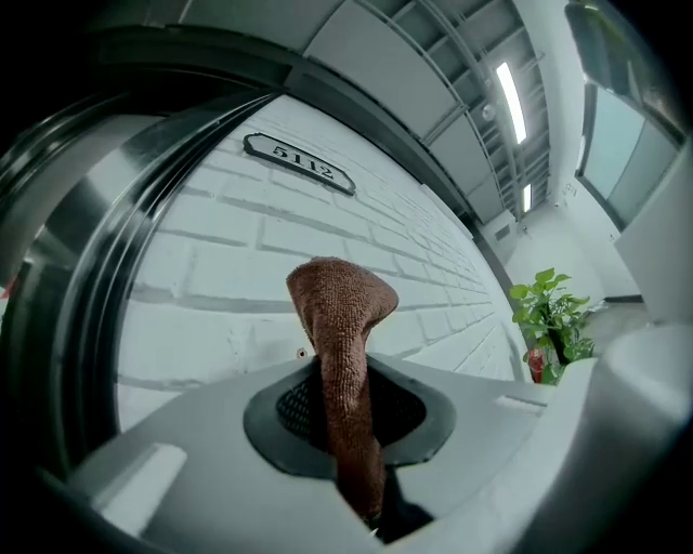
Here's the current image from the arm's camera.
Q: How far are point 261,146 and the number plate seen at 300,163 from each other (cm)?
A: 8.4
Q: Which one is deeper in the image, point 197,305 or point 437,317?
A: point 437,317
Q: Find a brown cloth and give the pixel.
A: 338,298
